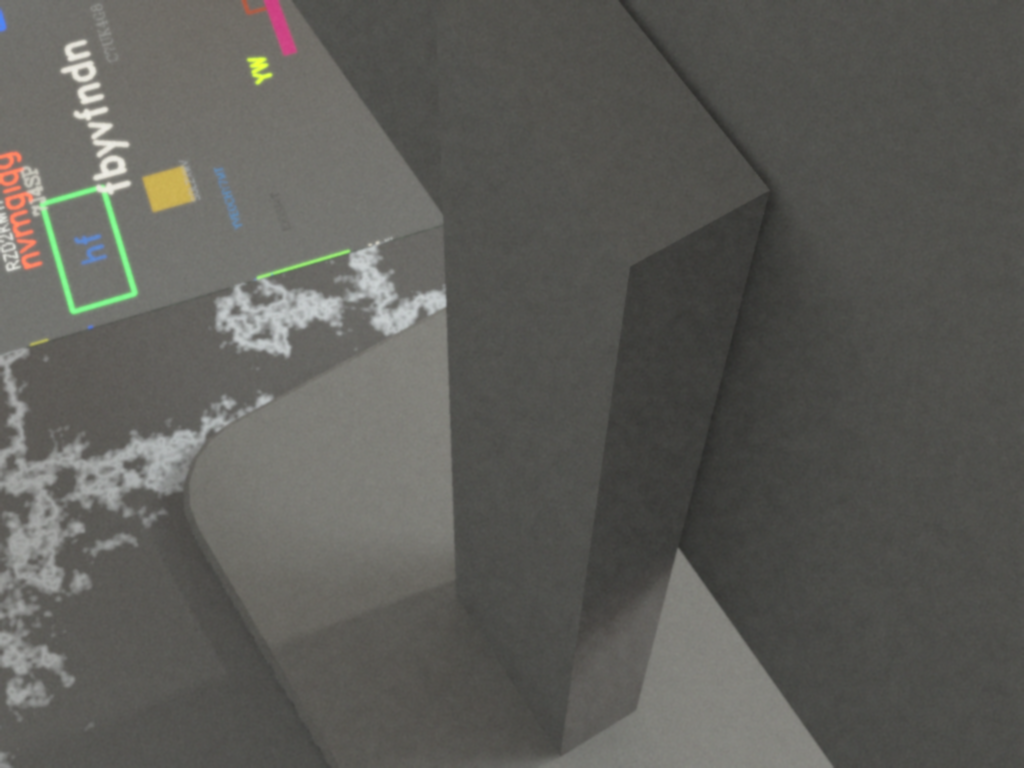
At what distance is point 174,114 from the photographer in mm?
1479

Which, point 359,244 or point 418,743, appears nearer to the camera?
point 418,743

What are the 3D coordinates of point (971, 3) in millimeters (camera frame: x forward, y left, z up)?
(214, -52, 43)

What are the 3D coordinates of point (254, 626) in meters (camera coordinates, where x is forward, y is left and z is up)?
(0.534, 0.073, -0.068)

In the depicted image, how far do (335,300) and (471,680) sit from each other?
0.13 m

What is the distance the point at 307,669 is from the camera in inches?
20.79

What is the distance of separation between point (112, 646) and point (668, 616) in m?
0.16

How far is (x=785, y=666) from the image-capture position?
15.45 inches

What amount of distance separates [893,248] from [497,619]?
260 millimetres

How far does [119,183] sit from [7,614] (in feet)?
3.10

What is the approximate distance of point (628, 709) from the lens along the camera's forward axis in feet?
1.70

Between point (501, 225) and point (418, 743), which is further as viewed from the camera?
point (418, 743)

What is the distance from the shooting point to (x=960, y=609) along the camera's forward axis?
0.982 ft

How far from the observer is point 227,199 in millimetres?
1445

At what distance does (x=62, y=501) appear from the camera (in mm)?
560

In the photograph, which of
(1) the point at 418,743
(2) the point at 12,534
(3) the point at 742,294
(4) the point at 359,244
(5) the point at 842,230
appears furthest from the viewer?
(4) the point at 359,244

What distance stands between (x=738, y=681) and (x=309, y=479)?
0.448 feet

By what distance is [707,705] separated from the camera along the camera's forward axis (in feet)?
1.72

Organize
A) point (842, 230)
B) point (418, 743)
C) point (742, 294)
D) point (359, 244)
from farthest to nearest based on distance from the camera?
point (359, 244), point (418, 743), point (742, 294), point (842, 230)

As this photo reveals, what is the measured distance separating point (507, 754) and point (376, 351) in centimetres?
13.0

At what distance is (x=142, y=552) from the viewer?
0.55 metres

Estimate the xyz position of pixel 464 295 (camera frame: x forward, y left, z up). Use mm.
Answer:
(367, 9, 17)
